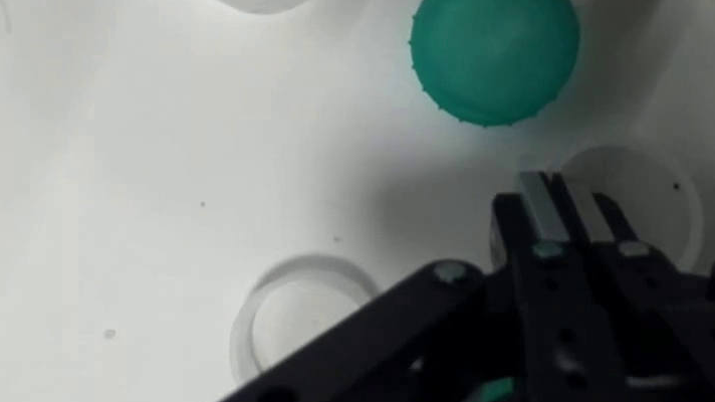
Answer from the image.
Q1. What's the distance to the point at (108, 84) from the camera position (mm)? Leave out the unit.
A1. 194

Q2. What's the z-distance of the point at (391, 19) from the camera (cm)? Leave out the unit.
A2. 17.5

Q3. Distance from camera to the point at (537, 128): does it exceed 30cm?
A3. No.

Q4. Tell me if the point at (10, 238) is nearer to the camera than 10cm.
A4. No.

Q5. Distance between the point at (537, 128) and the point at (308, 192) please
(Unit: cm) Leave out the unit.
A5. 6.2

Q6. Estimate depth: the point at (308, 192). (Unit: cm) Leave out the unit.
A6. 18.5

